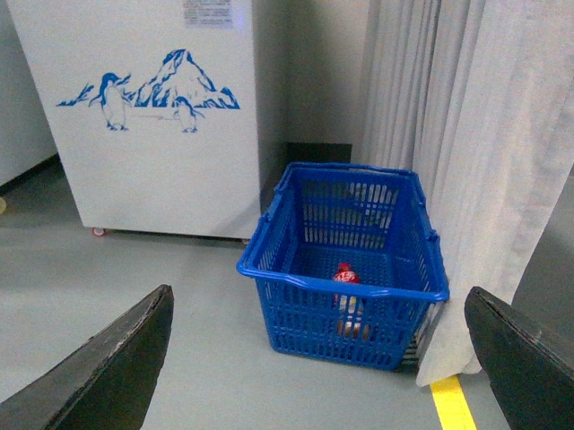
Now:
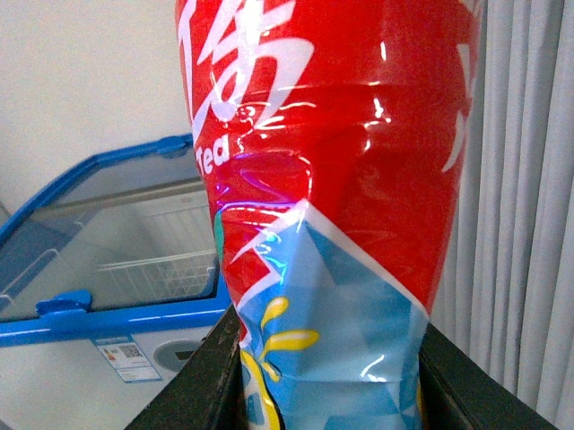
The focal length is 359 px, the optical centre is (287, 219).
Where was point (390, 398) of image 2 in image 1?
moved
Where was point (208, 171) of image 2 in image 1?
moved
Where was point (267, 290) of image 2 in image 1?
moved
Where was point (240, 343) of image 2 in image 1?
moved
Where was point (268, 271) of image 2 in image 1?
moved
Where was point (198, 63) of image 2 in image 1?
moved
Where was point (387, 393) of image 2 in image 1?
moved
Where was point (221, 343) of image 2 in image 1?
on the gripper
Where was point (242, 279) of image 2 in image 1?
moved
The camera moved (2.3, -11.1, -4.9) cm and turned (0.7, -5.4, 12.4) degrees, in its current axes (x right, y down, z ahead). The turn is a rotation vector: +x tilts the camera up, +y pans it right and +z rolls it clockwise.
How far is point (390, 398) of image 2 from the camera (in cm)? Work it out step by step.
In image 1: it moved, so can't triangulate
Depth ≈ 6.4 cm
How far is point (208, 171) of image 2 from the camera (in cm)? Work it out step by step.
In image 1: it moved, so can't triangulate
Depth ≈ 7.1 cm
